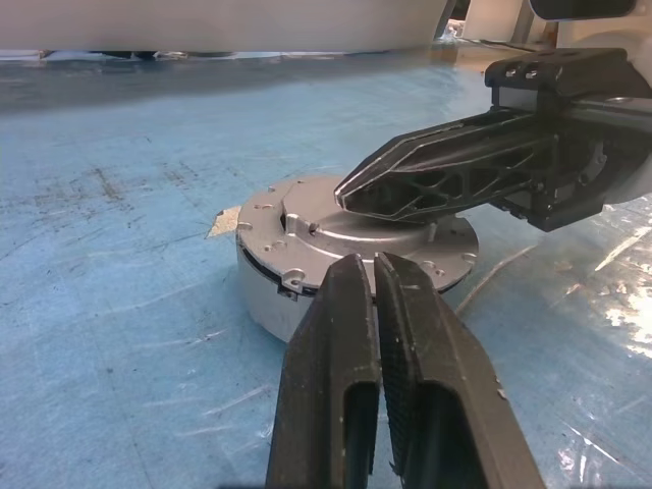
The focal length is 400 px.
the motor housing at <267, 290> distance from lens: 14 cm
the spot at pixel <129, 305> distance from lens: 17 cm
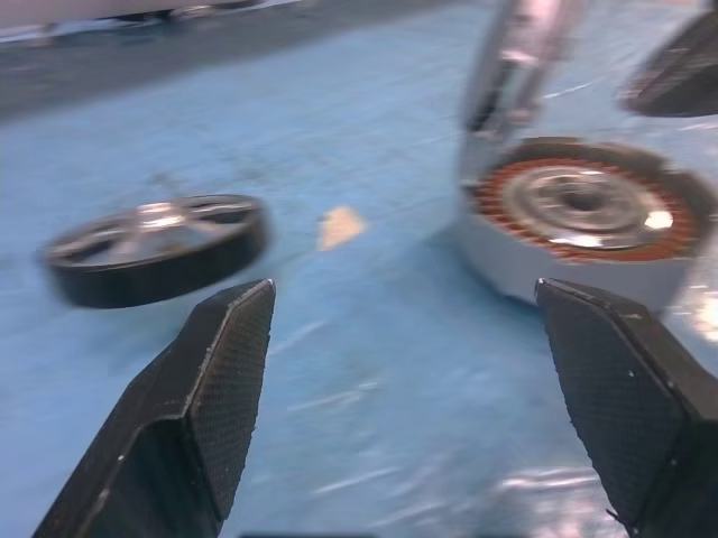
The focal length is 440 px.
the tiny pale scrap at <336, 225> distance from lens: 21 cm
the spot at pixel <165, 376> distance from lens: 6 cm
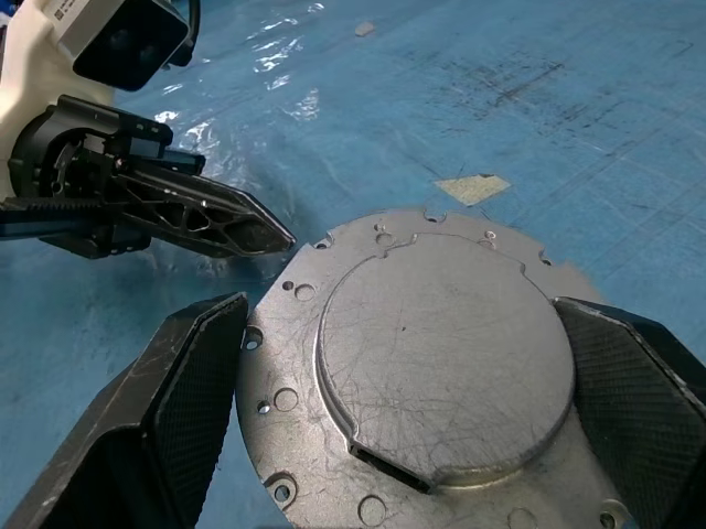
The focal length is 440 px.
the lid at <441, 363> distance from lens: 8 cm
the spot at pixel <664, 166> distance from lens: 19 cm
